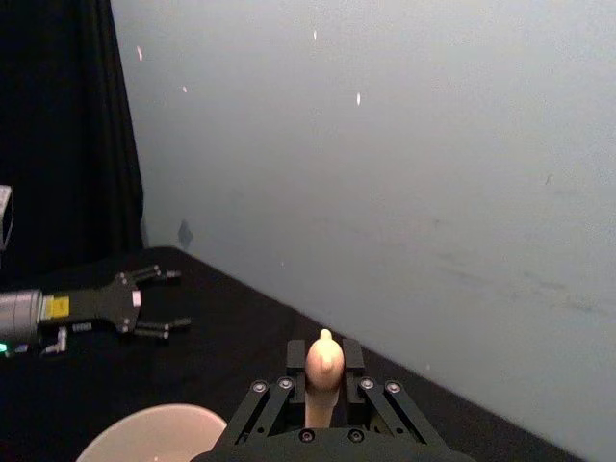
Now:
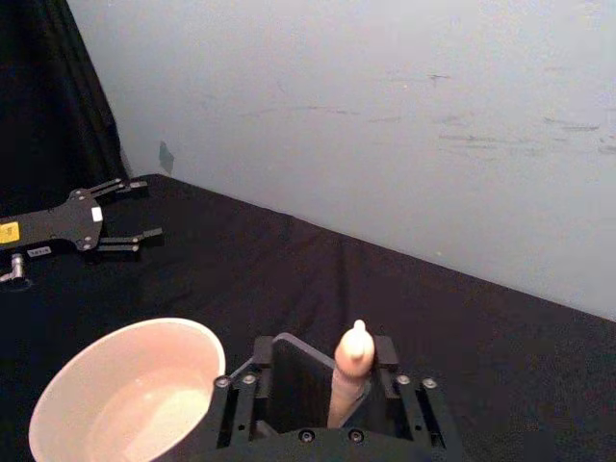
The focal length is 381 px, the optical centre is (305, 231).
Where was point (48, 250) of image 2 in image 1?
[89, 327]
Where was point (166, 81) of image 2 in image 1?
[201, 172]
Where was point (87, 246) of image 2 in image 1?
[125, 329]
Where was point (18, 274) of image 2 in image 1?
[63, 348]
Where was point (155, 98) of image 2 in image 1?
[187, 183]
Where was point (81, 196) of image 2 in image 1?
[124, 279]
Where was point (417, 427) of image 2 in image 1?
on the gripper
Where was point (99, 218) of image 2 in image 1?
[138, 303]
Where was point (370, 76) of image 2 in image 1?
[382, 208]
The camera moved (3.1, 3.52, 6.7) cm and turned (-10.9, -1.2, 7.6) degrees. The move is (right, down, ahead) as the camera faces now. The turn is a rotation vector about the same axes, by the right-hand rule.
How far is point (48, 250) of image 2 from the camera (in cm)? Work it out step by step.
Same point in image 1: (89, 327)
Lens distortion: small
Without the rotation = (89, 327) rotated by (10.9, 1.2, -7.6) degrees = (116, 278)
Parallax in x = 116 - 48 = 68 px
Pixels from centre = 116 - 305 = -189 px
Depth = (focal length × move right - pixels from centre × move ahead) / parallax = (381 × 3.1 - (-189) × 6.7) / 68 = (1181.1 - (-1266.3)) / 68 = 2447.4 / 68 = 36.0 cm
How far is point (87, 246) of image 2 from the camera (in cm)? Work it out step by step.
Same point in image 1: (125, 329)
Lens distortion: small
Without the rotation = (125, 329) rotated by (10.9, 1.2, -7.6) degrees = (150, 275)
Parallax in x = 150 - 87 = 63 px
Pixels from centre = 150 - 305 = -155 px
Depth = (focal length × move right - pixels from centre × move ahead) / parallax = (381 × 3.1 - (-155) × 6.7) / 63 = (1181.1 - (-1038.5)) / 63 = 2219.6 / 63 = 35.2 cm
